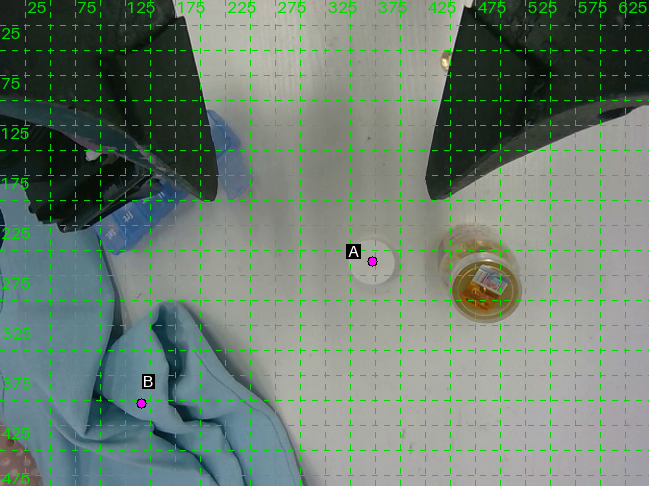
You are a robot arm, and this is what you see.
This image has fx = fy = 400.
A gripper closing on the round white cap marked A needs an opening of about 4.0 cm.
